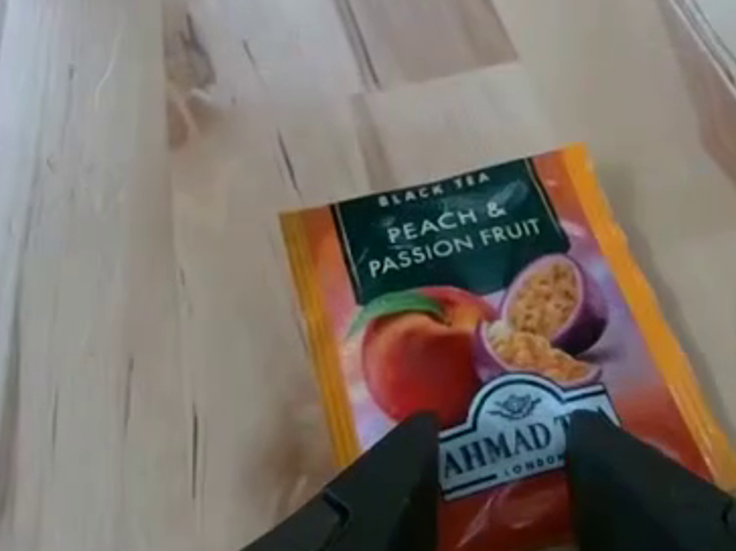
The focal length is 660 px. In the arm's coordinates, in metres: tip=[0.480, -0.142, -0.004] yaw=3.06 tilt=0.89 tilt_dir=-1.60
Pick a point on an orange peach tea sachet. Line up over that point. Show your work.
Orange peach tea sachet: pixel (483, 351)
Where the gripper would land: (517, 448)
Offset right in the picture ≈ -0.005 m
Offset up in the picture ≈ 0.007 m
Picture right, in the arm's axes = (cos(yaw), sin(yaw)) = (cos(3.06), sin(3.06)) = (-0.997, 0.082)
Picture up, in the arm's axes = (-sin(yaw), cos(yaw)) = (-0.082, -0.997)
Move = offset right × picture right + offset up × picture up = -0.005 × (-0.997, 0.082) + 0.007 × (-0.082, -0.997) = (0.004, -0.007) m
New position = tip + move = (0.480, -0.142) + (0.004, -0.007) = (0.484, -0.149) m
Distance to move = √(0.004² + (-0.007)²) = 0.008 m
Lined up before moving (within 0.02 m)? 0.008 < 0.02, so yes
